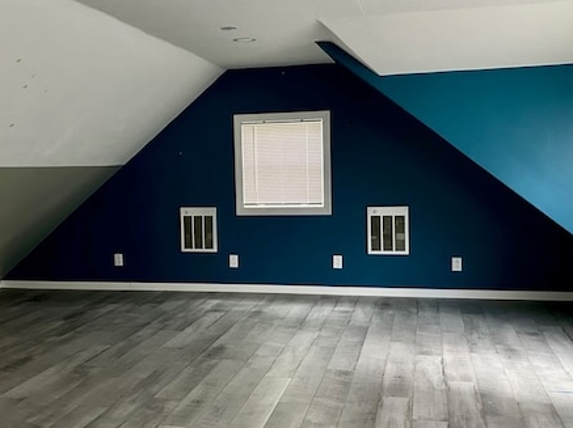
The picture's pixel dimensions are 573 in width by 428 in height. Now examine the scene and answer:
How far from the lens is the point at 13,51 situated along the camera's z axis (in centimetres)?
346

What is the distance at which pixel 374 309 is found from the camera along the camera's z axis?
18.8ft

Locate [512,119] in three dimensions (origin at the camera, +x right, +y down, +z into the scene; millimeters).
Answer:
(1547, -650, 4888)

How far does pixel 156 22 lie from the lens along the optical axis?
161 inches

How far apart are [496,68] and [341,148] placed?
1.69 meters

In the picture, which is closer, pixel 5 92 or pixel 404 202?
pixel 5 92

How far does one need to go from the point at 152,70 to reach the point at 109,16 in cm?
117

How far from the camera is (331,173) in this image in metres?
6.25

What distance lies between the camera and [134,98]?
5253mm

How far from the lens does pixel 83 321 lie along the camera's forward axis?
541cm

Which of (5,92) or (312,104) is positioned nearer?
(5,92)

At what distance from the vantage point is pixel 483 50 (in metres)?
4.54

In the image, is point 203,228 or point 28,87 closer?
point 28,87

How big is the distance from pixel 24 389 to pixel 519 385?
2712 millimetres

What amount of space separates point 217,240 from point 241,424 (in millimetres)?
3354

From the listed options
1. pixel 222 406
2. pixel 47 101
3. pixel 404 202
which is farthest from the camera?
pixel 404 202

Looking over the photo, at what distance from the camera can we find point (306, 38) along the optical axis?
4846mm

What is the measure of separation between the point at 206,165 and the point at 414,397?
3.46 m

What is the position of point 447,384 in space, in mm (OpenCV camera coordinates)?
(879, 932, 3873)

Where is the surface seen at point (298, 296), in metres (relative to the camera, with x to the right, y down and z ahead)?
(0.10, 0.74, 6.28)

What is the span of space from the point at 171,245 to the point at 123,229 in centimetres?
50

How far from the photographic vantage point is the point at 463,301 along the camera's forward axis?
5982mm

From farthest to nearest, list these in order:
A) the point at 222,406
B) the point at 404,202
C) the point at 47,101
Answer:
the point at 404,202
the point at 47,101
the point at 222,406
